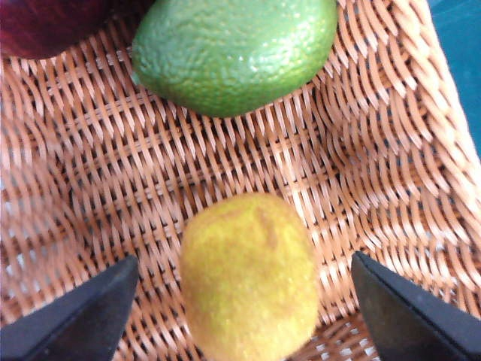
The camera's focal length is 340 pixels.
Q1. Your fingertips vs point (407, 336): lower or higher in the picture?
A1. higher

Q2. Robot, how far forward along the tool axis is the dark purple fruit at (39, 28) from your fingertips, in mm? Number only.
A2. 36

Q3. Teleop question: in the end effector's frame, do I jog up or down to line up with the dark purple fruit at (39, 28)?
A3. up

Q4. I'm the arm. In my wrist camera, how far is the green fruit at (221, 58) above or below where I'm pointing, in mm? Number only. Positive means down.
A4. -69

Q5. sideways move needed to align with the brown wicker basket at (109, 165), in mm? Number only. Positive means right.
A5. -69

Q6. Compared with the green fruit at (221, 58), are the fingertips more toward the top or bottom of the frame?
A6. bottom

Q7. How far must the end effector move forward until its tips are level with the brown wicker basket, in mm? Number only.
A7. 56

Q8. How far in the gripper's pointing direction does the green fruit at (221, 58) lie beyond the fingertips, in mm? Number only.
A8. 23

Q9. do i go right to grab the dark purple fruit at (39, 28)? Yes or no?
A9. no

